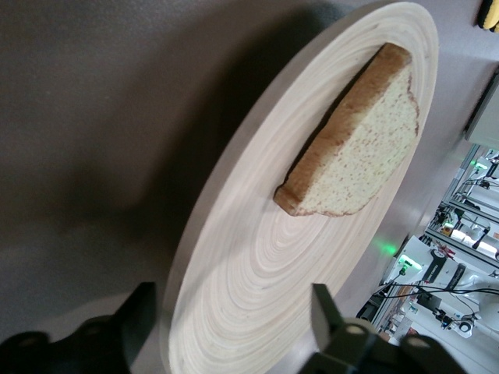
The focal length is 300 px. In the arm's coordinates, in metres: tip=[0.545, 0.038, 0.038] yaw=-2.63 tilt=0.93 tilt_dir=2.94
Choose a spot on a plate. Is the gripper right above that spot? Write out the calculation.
Plate: at (265, 264)
Where the gripper would land: (217, 290)
Error right in the picture: about 0.059 m
Error up in the picture: about -0.042 m (measured parallel to the ground, though from here the point appears above the landing spot)
Picture right, in the arm's axes = (cos(yaw), sin(yaw)) = (cos(-2.63), sin(-2.63)) = (-0.872, -0.490)
Picture up, in the arm's axes = (-sin(yaw), cos(yaw)) = (0.490, -0.872)
Move = error right * picture right + error up * picture up = 0.059 * (-0.872, -0.490) + (-0.042) * (0.490, -0.872) = (-0.072, 0.008) m
Target = tip + move = (0.545, 0.038) + (-0.072, 0.008) = (0.473, 0.046) m
Length of the move = sqrt((-0.072)^2 + 0.008^2) = 0.072 m
Lined up (within 0.02 m)? 0.072 >= 0.02, so no
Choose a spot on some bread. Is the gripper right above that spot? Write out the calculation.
Bread: at (359, 156)
Where the gripper would land: (217, 290)
Error right in the picture: about 0.124 m
Error up in the picture: about 0.039 m
Picture right, in the arm's axes = (cos(yaw), sin(yaw)) = (cos(-2.63), sin(-2.63)) = (-0.872, -0.490)
Picture up, in the arm's axes = (-sin(yaw), cos(yaw)) = (0.490, -0.872)
Move = error right * picture right + error up * picture up = 0.124 * (-0.872, -0.490) + 0.039 * (0.490, -0.872) = (-0.089, -0.095) m
Target = tip + move = (0.545, 0.038) + (-0.089, -0.095) = (0.456, -0.057) m
Length of the move = sqrt((-0.089)^2 + (-0.095)^2) = 0.130 m
Lined up (within 0.02 m)? 0.130 >= 0.02, so no
